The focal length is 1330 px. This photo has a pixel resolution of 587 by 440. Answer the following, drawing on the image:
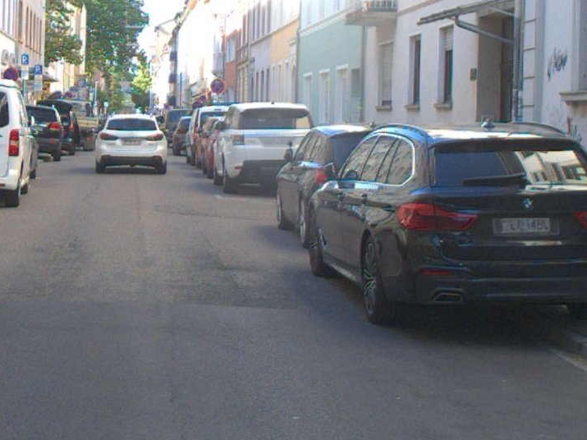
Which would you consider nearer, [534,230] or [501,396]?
[501,396]

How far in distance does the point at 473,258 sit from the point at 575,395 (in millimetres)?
1643

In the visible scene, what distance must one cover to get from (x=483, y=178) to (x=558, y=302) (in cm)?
218

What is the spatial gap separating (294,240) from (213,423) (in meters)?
9.94

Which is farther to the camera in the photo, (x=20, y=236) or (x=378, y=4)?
(x=378, y=4)

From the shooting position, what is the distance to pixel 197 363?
831cm

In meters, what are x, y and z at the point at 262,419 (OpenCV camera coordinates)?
(-0.17, 0.96, 6.84)

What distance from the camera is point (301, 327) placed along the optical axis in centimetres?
980

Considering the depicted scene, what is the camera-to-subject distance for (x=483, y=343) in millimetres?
9641

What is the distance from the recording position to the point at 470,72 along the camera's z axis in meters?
24.0

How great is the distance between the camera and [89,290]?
11.3 m

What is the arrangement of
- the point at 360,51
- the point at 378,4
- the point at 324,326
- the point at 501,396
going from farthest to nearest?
the point at 360,51 → the point at 378,4 → the point at 324,326 → the point at 501,396

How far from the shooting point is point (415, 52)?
29134 mm

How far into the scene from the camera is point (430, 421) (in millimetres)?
7110

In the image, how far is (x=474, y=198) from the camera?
31.0ft

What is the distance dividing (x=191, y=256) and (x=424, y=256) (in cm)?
507

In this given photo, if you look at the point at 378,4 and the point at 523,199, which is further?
the point at 378,4

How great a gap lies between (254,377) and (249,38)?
5848 centimetres

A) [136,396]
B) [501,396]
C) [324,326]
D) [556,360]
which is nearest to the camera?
[136,396]

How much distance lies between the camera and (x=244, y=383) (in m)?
7.78

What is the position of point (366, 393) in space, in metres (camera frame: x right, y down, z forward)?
(0.40, 0.93, 7.67)

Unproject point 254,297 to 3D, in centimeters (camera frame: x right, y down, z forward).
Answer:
(-33, 62, 1133)

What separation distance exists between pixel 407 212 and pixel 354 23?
2350 cm
